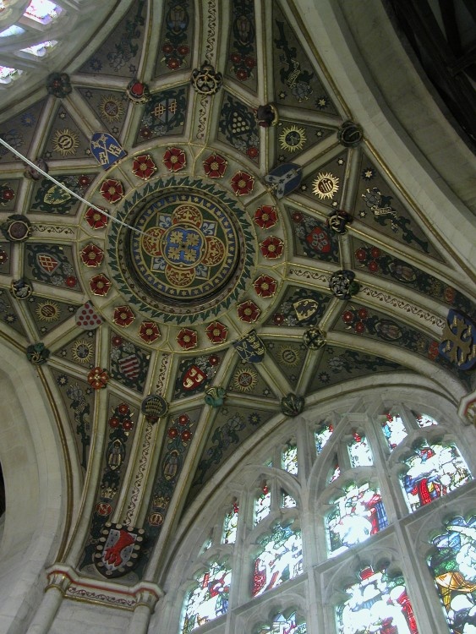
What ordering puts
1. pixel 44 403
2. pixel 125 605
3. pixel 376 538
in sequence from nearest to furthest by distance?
1. pixel 376 538
2. pixel 125 605
3. pixel 44 403

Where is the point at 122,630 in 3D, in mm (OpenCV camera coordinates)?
(-1579, 4270, 9195)

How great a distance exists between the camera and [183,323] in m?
11.6

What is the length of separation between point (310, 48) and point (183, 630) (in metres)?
8.10

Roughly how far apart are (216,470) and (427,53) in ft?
23.4

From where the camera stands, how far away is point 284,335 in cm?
1119

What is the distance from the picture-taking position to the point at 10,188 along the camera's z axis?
1070 centimetres

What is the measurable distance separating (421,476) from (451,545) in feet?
4.05

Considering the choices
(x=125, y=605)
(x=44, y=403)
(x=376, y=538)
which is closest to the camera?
(x=376, y=538)

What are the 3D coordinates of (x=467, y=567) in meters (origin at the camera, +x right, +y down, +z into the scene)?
(2.37, 2.59, 6.96)

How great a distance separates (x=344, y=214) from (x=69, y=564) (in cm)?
644

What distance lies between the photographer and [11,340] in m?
11.4

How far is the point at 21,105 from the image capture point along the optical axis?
1025cm

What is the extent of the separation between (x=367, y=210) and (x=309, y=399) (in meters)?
3.29

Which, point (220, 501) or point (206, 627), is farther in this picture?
point (220, 501)

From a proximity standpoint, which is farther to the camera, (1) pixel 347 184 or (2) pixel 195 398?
(2) pixel 195 398

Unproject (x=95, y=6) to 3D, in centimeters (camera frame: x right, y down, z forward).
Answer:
(-204, -446, 968)

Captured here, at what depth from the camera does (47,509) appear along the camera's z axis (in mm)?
10312

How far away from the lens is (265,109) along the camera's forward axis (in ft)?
32.5

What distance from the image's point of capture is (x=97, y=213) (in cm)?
1121

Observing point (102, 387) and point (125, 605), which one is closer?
point (125, 605)

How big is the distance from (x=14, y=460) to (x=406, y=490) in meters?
6.33

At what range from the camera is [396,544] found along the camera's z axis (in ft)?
25.1
